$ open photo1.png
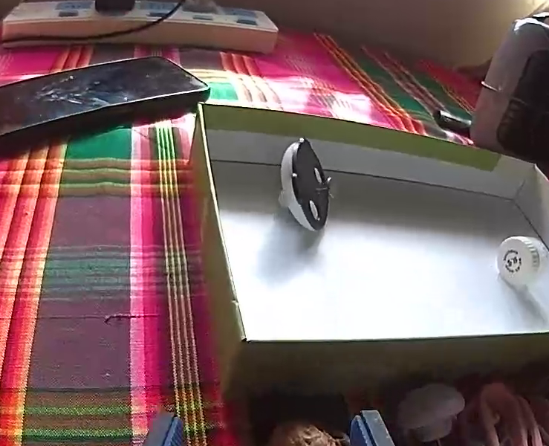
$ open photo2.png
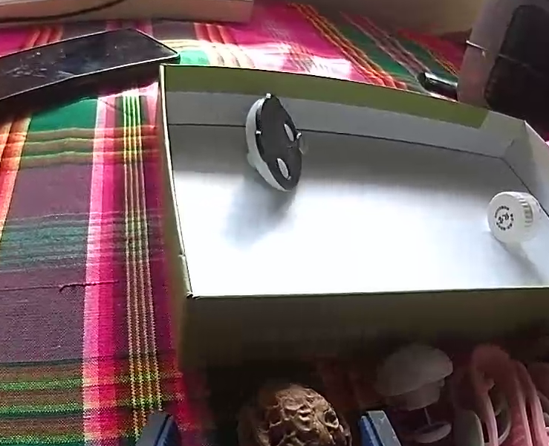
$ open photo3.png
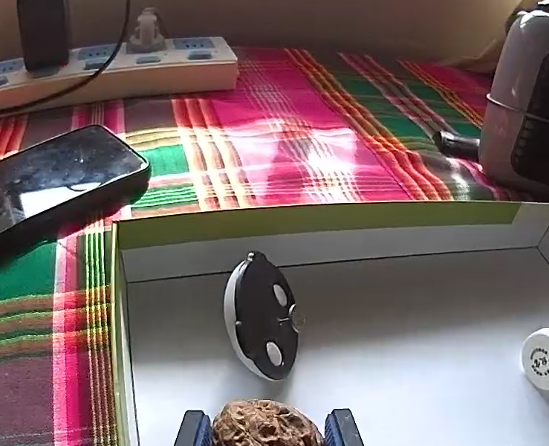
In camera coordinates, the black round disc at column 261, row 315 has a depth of 0.157 metres.
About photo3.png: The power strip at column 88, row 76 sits 0.322 metres from the camera.
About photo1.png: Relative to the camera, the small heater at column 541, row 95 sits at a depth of 0.326 metres.
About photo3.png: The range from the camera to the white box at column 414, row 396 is 0.165 metres.
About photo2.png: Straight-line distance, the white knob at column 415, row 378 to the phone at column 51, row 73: 0.253 metres.
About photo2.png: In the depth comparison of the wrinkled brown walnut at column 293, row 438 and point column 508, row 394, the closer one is the wrinkled brown walnut at column 293, row 438.
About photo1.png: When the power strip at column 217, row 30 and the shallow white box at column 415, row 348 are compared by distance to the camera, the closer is the shallow white box.
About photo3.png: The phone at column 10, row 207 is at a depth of 0.210 metres.
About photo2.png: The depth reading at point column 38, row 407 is 0.114 metres.
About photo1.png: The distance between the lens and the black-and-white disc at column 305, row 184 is 0.212 metres.
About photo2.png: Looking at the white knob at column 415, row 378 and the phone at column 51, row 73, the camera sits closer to the white knob.
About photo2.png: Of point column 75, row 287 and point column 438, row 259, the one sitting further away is point column 438, row 259.
